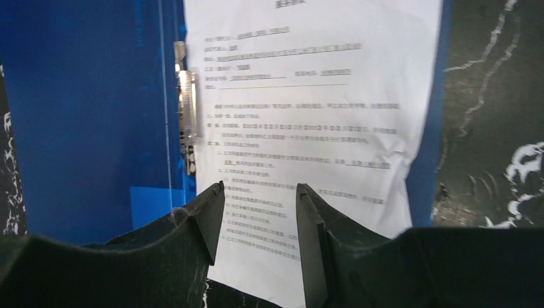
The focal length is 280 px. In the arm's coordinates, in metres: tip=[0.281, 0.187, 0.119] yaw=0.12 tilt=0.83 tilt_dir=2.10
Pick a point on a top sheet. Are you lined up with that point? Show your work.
Top sheet: at (312, 67)
Going straight down, the gripper lands at: (309, 162)
Gap right in the image: about 0.003 m
Gap up in the image: about 0.080 m
Image right, in the arm's axes = (cos(yaw), sin(yaw)) = (cos(0.12), sin(0.12)) = (0.993, 0.120)
Image up, in the arm's axes = (-sin(yaw), cos(yaw)) = (-0.120, 0.993)
Move = gap right * image right + gap up * image up = 0.003 * (0.993, 0.120) + 0.080 * (-0.120, 0.993) = (-0.007, 0.080) m
Goal = tip + move = (0.281, 0.187) + (-0.007, 0.080) = (0.274, 0.267) m
Distance to move = sqrt((-0.007)^2 + 0.080^2) = 0.080 m
Lined up (within 0.02 m)? 0.080 >= 0.02, so no
